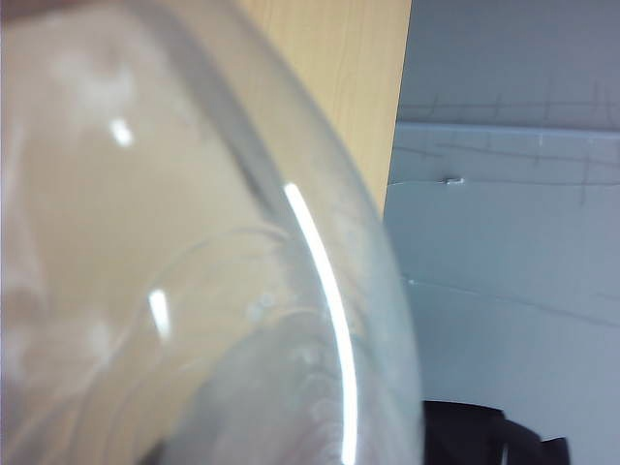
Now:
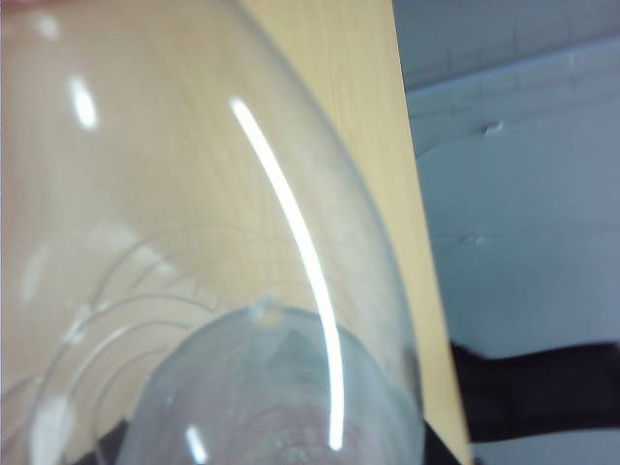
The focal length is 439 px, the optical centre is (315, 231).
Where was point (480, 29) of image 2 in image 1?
[470, 86]
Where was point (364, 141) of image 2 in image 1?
[349, 153]
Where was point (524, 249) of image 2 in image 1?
[452, 299]
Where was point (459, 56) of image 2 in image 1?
[444, 105]
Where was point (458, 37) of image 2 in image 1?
[448, 87]
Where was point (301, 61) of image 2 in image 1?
[316, 54]
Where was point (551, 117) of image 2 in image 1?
[509, 186]
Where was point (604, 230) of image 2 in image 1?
[526, 301]
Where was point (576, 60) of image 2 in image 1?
[545, 142]
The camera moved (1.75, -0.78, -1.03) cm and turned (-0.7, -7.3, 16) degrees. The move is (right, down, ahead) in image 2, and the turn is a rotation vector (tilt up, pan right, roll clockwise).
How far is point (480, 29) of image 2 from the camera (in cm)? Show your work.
Same point in image 1: (470, 86)
Lens distortion: small
With the camera's turn undone = (470, 86) rotated by (0.7, 7.3, -16) degrees = (486, 26)
Parallax in x = 486 - 480 = 6 px, too small to triangulate
Depth by eye ≈ 160.6 cm
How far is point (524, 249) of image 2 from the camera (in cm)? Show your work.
Same point in image 1: (452, 299)
Lens distortion: small
With the camera's turn undone = (452, 299) rotated by (0.7, 7.3, -16) degrees = (529, 247)
Parallax in x = 529 - 524 = 5 px, too small to triangulate
Depth by eye ≈ 163.7 cm
